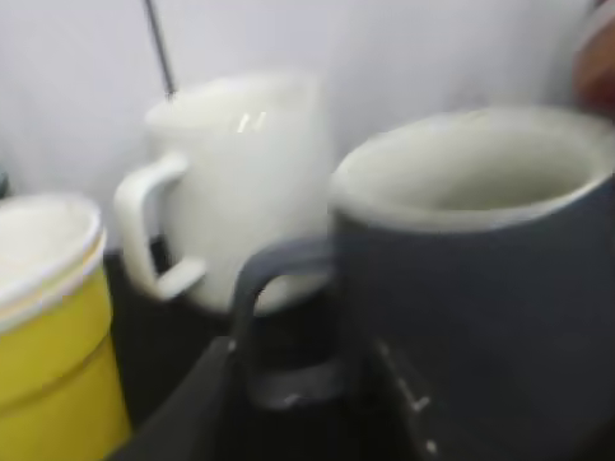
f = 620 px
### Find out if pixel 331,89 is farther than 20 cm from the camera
yes

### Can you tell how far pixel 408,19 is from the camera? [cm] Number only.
42.2

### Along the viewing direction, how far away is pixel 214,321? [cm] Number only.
36.8

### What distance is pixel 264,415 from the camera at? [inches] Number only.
11.6

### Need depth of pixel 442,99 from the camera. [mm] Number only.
452

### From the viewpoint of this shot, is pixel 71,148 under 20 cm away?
no

